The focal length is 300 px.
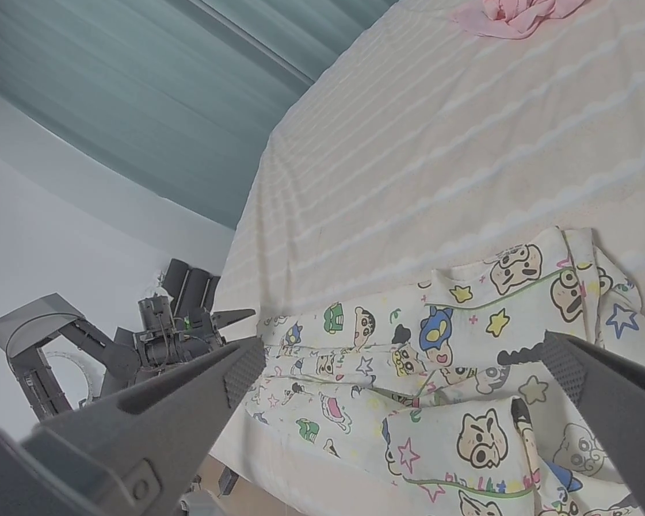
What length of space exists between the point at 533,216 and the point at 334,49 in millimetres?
1477

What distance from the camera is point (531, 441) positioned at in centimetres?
14.4

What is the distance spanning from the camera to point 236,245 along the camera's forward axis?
3.904 ft

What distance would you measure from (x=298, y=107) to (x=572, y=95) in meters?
1.281

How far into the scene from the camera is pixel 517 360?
18.2cm

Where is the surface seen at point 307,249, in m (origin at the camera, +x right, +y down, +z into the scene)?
(-0.031, -0.016, 0.624)

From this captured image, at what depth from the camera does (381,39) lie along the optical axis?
2.582 ft

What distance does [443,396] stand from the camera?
0.259 metres

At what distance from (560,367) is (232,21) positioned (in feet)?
5.700

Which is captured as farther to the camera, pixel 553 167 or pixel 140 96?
pixel 140 96

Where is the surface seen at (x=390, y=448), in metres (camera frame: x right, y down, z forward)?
(0.051, 0.171, 0.245)

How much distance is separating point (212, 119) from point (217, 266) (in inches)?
48.69

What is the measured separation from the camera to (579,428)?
6.00 inches

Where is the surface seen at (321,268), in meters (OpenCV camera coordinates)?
(-0.002, 0.019, 0.549)

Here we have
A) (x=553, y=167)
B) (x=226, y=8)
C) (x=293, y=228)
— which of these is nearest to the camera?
(x=553, y=167)

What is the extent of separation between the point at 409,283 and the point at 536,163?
199 mm

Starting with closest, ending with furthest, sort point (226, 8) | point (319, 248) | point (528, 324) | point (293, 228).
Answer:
point (528, 324)
point (319, 248)
point (293, 228)
point (226, 8)

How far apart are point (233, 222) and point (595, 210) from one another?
2688mm

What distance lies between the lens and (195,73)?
1.484 meters

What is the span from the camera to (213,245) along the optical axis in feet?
8.520

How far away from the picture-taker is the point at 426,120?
42.5cm

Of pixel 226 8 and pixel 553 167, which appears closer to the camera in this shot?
pixel 553 167

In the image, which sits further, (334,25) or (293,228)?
(334,25)
